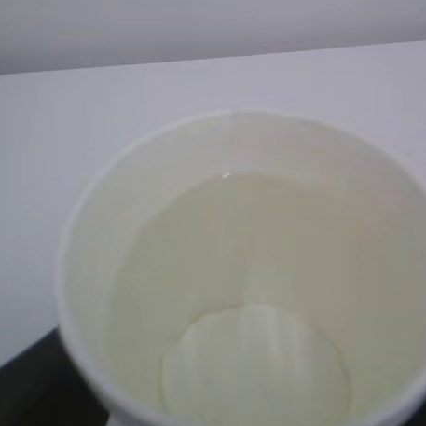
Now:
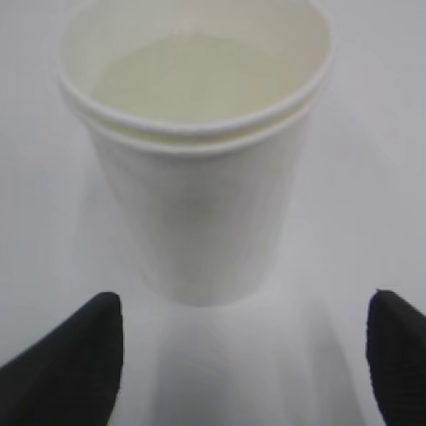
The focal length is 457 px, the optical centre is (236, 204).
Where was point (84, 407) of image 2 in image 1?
on the gripper
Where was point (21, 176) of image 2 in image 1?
[24, 305]
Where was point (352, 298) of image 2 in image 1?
out of view
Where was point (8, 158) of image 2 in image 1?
[11, 279]
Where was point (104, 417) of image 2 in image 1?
on the gripper
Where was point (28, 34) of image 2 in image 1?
[43, 120]
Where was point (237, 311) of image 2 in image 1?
out of view
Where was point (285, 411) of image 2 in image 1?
out of view
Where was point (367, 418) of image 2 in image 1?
out of view
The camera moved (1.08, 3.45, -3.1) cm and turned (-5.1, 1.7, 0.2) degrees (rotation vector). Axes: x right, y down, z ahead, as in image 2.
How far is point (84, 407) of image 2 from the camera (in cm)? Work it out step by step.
Match in image 1: it moves with the camera, so can't triangulate
Depth by eye ≈ 8.7 cm
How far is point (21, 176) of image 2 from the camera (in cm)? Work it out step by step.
Match in image 1: (24, 305)
Lens distortion: small
Without the rotation = (24, 305) rotated by (5.1, -1.7, -0.2) degrees = (11, 265)
Parallax in y = 265 - 176 = 89 px
Pixels from centre = 265 - 204 = 61 px
Depth = (focal length · move down - pixels from centre · move ahead) / parallax = (457 · 3.45 - 61 · (-3.1)) / 89 = (1576.65 - (-189.1)) / 89 = 1765.75 / 89 = 19.8 cm
